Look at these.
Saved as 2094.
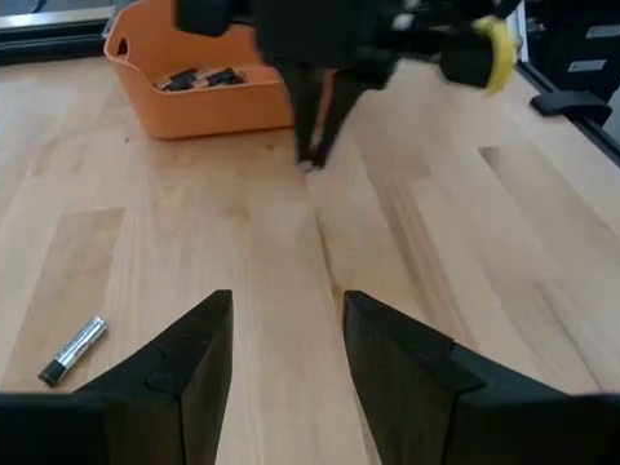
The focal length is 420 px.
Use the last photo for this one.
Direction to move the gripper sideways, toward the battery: left.
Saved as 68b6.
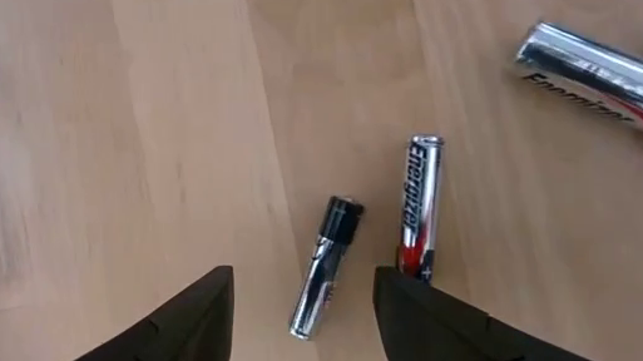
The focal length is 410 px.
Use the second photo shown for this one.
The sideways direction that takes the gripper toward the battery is right.
